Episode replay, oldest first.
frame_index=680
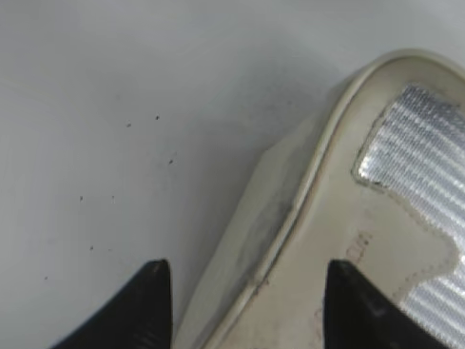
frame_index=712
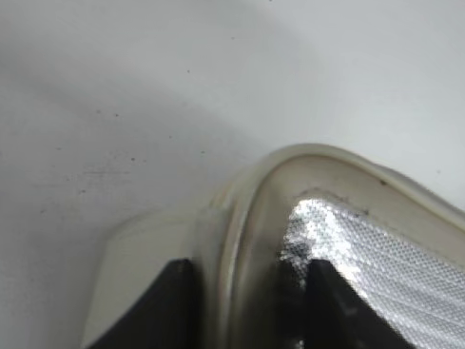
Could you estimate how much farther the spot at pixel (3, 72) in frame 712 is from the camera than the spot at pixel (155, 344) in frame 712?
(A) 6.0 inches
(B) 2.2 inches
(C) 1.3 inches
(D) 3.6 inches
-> A
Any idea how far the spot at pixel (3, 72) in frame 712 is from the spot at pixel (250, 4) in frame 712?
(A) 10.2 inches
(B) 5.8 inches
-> B
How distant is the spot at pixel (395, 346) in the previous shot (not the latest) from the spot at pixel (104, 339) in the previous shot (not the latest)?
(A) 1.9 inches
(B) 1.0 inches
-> A
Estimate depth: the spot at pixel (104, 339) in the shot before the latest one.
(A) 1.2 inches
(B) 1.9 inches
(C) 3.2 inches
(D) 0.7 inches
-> C
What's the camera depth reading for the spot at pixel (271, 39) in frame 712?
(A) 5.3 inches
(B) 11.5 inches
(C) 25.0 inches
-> B
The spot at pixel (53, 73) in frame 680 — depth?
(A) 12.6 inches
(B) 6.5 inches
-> A
